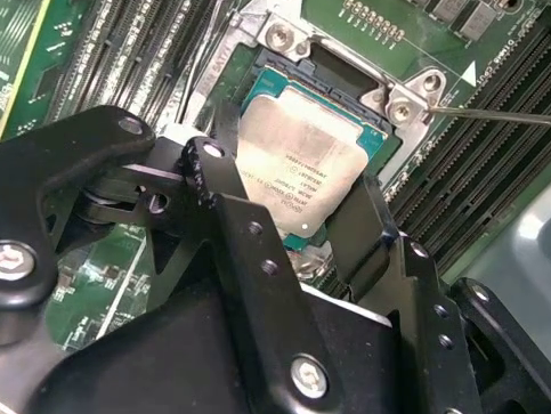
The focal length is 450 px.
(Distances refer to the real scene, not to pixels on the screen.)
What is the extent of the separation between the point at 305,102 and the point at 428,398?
9.0 centimetres

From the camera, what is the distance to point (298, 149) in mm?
140

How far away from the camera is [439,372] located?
0.08 meters

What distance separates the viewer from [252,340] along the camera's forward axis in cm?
6.5

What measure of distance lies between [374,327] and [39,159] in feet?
0.23

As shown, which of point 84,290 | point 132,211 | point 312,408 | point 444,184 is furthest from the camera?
point 84,290

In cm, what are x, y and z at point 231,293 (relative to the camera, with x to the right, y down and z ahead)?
(-0.7, 1.4, 7.4)

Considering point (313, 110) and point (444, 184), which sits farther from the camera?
point (444, 184)

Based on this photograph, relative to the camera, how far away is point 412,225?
17.5 centimetres

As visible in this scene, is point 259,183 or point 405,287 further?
point 259,183

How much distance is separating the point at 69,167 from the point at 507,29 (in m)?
0.14

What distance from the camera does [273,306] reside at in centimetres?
7.1

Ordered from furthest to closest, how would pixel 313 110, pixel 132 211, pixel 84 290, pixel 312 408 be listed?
pixel 84 290 → pixel 313 110 → pixel 132 211 → pixel 312 408

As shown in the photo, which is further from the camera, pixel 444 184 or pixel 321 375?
pixel 444 184

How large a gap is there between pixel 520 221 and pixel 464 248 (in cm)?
2.3

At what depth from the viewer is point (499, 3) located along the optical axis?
0.450 feet

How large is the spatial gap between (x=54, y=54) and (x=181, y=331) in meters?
0.10

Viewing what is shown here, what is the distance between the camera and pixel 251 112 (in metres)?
0.14

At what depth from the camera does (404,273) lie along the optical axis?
0.11 metres

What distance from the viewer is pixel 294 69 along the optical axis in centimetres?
14.2

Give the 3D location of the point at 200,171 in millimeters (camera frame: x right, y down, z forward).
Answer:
(-17, -8, 100)

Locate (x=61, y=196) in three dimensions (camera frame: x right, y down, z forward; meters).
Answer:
(-0.039, -0.002, 0.080)

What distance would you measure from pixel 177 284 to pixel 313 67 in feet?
0.28
